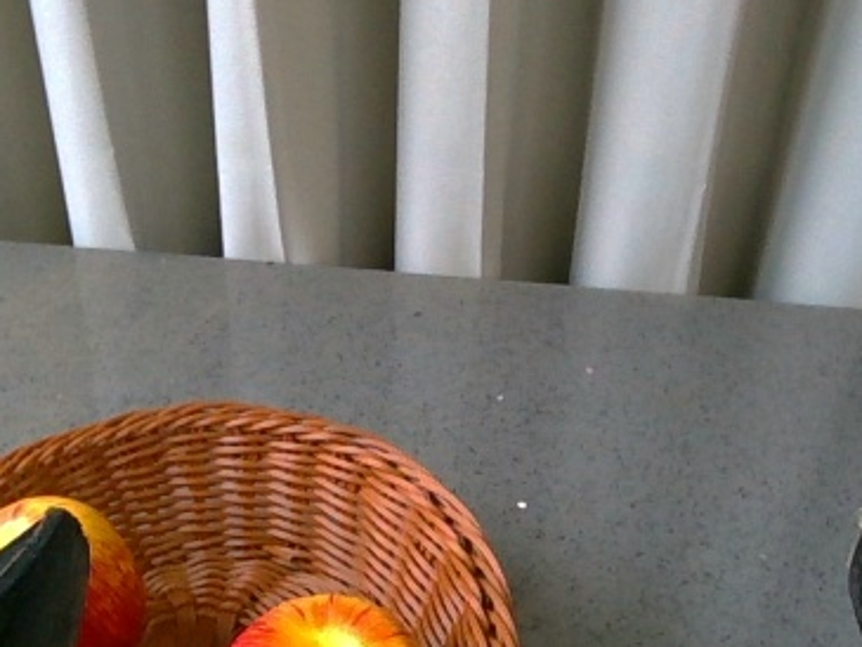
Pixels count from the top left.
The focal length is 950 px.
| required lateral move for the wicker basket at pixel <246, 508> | left |
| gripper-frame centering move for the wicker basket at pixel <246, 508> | 7 centimeters left, 20 centimeters down |
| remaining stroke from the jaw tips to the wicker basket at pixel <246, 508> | 25 centimeters |
